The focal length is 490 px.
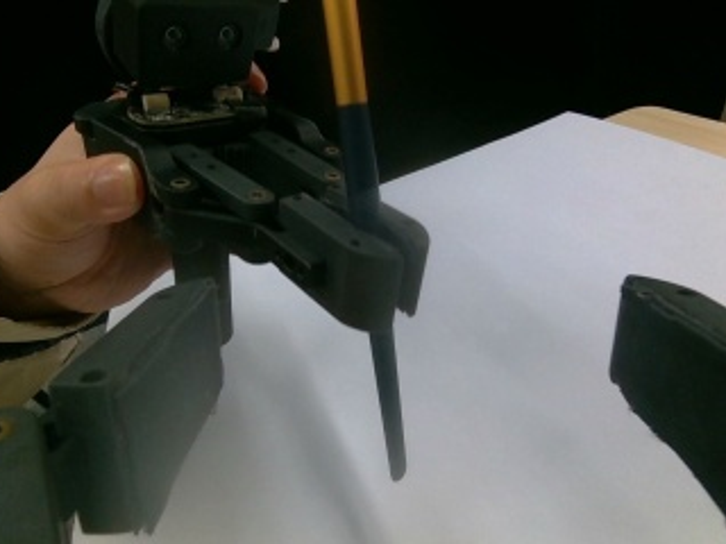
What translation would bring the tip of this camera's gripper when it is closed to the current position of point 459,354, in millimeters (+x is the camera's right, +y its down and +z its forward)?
(45, 40, 172)

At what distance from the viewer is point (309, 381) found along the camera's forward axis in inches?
11.64

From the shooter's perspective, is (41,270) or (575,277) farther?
(575,277)

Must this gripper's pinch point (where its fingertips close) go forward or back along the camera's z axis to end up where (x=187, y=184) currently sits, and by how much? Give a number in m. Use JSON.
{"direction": "forward", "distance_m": 0.029}

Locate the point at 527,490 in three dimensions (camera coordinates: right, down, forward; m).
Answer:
(0.071, 0.095, 0.211)

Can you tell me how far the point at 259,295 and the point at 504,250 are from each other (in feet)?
0.615

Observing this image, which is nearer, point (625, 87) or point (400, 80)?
point (400, 80)

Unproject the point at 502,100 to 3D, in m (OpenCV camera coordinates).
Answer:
(0.366, -0.449, 1.279)

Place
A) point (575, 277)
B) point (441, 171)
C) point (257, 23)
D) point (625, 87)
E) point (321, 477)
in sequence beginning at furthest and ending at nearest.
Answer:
point (625, 87) > point (441, 171) > point (575, 277) > point (321, 477) > point (257, 23)

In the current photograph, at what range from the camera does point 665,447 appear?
210mm

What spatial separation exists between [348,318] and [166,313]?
0.052 metres

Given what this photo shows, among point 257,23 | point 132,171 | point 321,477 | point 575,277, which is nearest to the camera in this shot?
point 132,171

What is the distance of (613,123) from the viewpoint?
0.479 meters

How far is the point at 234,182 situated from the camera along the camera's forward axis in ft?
0.472

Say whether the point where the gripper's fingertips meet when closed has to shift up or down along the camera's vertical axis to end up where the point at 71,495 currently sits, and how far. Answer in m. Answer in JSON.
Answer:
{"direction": "down", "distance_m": 0.022}

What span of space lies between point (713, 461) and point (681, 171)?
38.2 centimetres

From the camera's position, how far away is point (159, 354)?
7.4 centimetres

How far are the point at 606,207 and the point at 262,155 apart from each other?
291mm

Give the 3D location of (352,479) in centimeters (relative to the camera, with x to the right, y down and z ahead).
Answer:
(-0.5, 10.0, 23.6)

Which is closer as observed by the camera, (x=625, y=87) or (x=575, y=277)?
(x=575, y=277)

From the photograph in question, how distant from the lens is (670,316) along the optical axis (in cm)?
8.1

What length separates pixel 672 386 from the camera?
0.082 meters

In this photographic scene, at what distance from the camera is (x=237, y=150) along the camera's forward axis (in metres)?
0.178

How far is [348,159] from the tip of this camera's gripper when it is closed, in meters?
0.039

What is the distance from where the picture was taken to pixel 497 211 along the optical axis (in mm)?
398

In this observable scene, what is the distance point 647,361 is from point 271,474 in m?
0.208
